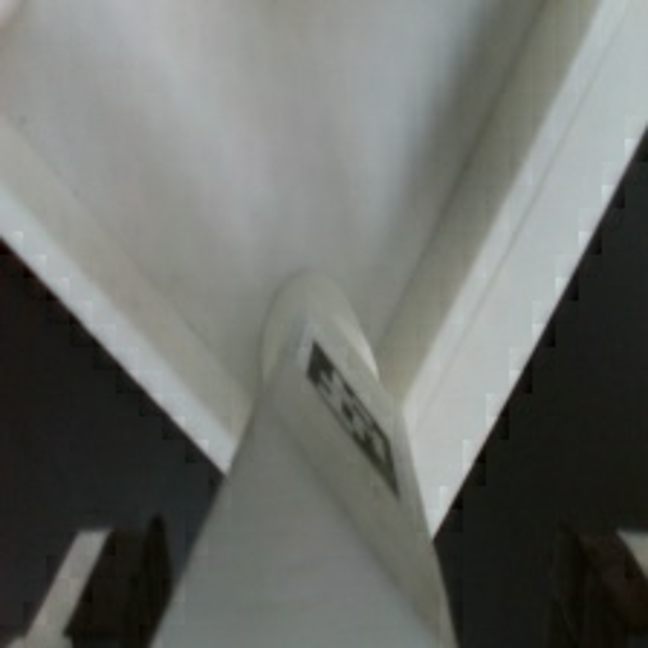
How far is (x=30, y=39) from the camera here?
0.12 m

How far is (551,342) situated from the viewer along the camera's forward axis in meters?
0.18

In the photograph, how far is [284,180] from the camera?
143 millimetres

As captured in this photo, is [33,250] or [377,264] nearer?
[33,250]

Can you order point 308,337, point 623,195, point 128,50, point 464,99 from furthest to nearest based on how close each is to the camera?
point 623,195 > point 464,99 > point 128,50 > point 308,337

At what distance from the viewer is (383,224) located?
152 mm

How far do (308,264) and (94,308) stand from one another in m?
0.06

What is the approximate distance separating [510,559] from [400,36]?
0.13 m

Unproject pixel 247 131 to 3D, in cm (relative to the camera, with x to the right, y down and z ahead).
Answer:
(-2.5, -3.2, 13.8)

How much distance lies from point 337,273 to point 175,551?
0.08m

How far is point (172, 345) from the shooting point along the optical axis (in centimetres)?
12.9

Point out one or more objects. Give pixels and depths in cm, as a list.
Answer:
- leg [313,478]: 5.5 cm
- tabletop [261,146]: 13.9 cm

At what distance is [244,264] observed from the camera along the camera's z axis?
0.476 feet

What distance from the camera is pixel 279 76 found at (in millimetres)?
137

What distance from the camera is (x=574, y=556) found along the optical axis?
7.9cm

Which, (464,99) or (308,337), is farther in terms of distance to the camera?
(464,99)

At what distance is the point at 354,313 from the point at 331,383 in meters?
0.07

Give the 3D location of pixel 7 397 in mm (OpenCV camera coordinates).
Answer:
(-99, 14, 141)
